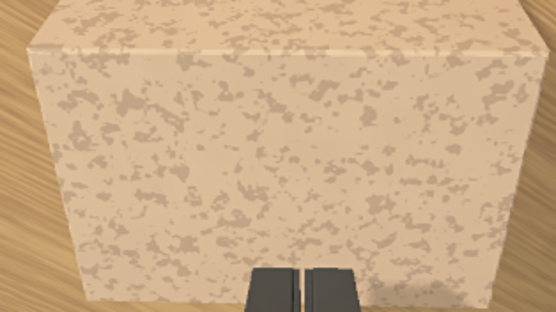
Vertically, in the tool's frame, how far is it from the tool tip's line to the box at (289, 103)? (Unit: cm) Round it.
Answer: up: 3
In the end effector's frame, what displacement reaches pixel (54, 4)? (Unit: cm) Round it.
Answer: left: 9, up: 1, forward: 12
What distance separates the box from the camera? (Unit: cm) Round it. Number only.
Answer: 14
